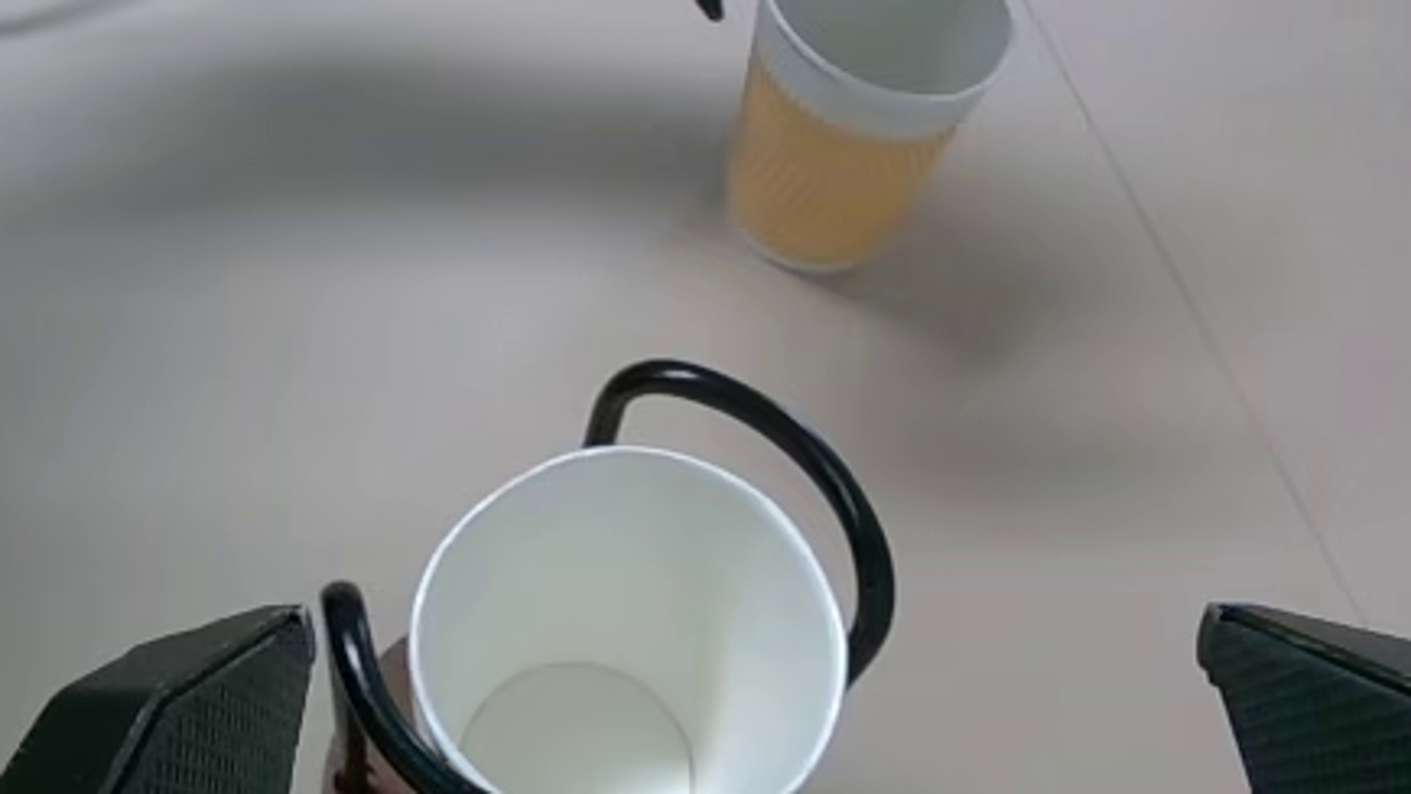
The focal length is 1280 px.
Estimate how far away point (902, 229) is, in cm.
41.8
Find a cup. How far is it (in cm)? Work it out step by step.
Pixel: (879, 40)
Edges: (755, 48), (944, 143)
Apparent span = sqrt((944 - 755)^2 + (143 - 48)^2) = 212 px
True span ≈ 5.9 cm
Distance from the camera = focal length * true span / apparent span = 1280 * 5.9 / 212 = 35.6 cm
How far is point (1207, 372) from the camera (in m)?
0.41
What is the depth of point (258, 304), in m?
0.36
